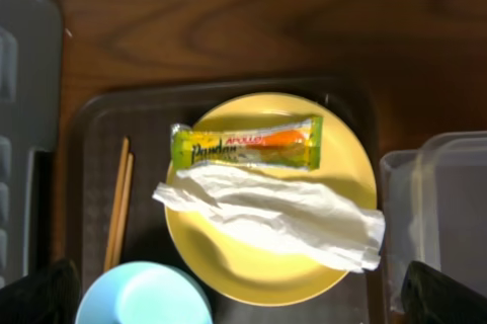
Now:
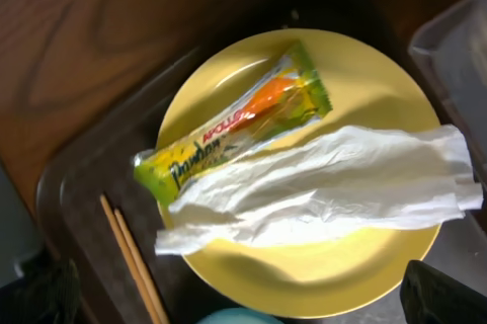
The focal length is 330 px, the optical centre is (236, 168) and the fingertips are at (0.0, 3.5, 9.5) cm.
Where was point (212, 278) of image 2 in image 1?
[176, 237]
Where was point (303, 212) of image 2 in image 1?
[265, 223]
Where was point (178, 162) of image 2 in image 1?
[201, 146]
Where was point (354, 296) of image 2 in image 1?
[267, 297]
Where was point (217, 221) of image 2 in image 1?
[204, 199]
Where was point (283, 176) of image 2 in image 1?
[263, 194]
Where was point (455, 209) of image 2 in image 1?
[359, 263]
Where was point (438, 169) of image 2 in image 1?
[361, 238]
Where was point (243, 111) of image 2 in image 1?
[262, 139]
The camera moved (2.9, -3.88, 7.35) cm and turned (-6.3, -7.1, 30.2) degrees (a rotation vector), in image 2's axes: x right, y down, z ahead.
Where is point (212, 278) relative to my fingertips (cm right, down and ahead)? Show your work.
In image 1: (176, 237)
Lens distortion: small
With the camera's turn undone = (176, 237) rotated by (6.3, 7.1, -30.2) degrees = (249, 211)
Disparity in y = 211 − 278 = -67 px
Pixels from centre = 211 − 168 = 43 px
Depth = (focal length × move down − pixels from centre × move ahead) / disparity = (330 × (-3.88) − 43 × 7.35) / (-67) = (-1280.4 − 316.05) / (-67) = -1596.45 / (-67) = 23.8 cm
Right of the camera = (x − centre x) × depth / focal length = (212 − 236) × 23.8 / 330 = -1.7 cm
Down from the camera = (y − centre y) × depth / focal length = (278 − 168) × 23.8 / 330 = 7.9 cm
From the fingertips = (right, down, depth) − fingertips = (-1.7, 7.9, 23.8) − (0.0, 3.5, 9.5) = (-1.7, 4.4, 14.3) cm
Would closing now pinch that exact spot? no
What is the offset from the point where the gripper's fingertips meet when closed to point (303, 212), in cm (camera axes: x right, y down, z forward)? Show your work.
In image 1: (265, 223)
Lens distortion: small
With the camera's turn undone = (265, 223) rotated by (6.3, 7.1, -30.2) degrees = (319, 156)
Disparity in y = 156 − 212 = -56 px
Pixels from centre = 156 − 168 = -12 px
Depth = (focal length × move down − pixels from centre × move ahead) / disparity = (330 × (-3.88) − (-12) × 7.35) / (-56) = (-1280.4 − (-88.2)) / (-56) = -1192.2 / (-56) = 21.3 cm
Right of the camera = (x − centre x) × depth / focal length = (303 − 236) × 21.3 / 330 = 4.3 cm
Down from the camera = (y − centre y) × depth / focal length = (212 − 168) × 21.3 / 330 = 2.8 cm
From the fingertips = (right, down, depth) − fingertips = (4.3, 2.8, 21.3) − (0.0, 3.5, 9.5) = (4.3, -0.7, 11.8) cm
Would closing now pinch that exact spot? no
